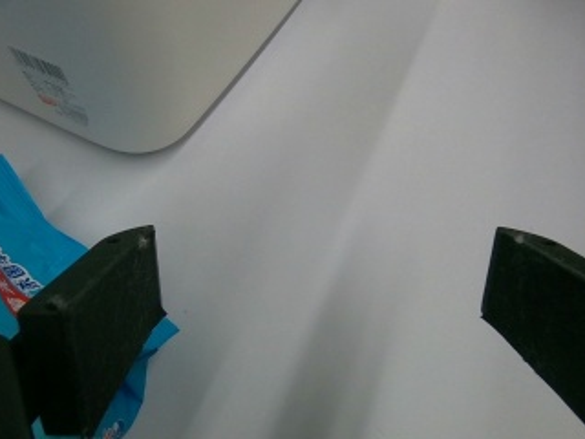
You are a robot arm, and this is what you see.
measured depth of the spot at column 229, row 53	20.5 centimeters.
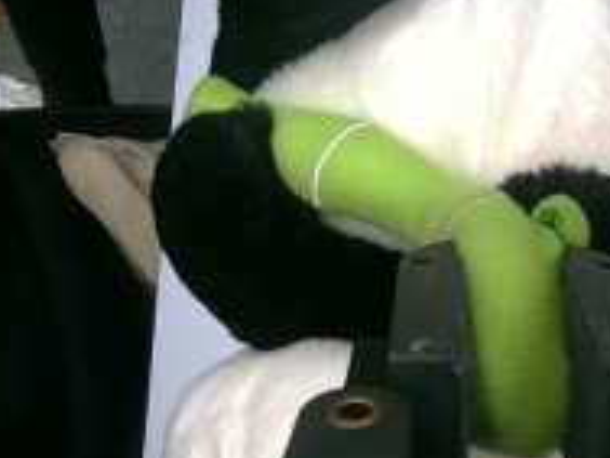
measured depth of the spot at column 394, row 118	14.5 centimeters.
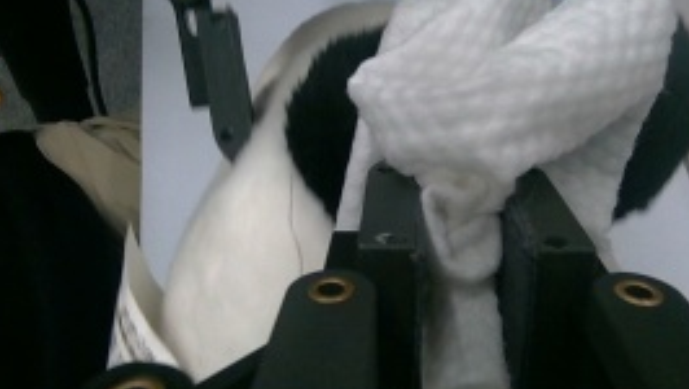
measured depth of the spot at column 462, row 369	8.6 centimeters.
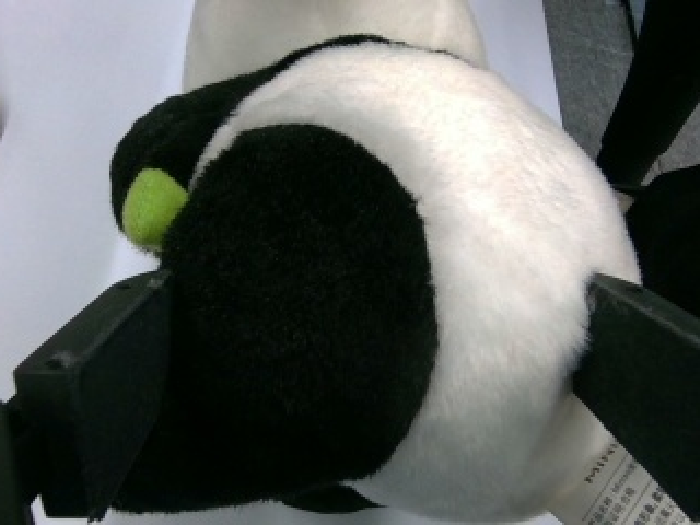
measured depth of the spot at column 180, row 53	27.8 centimeters.
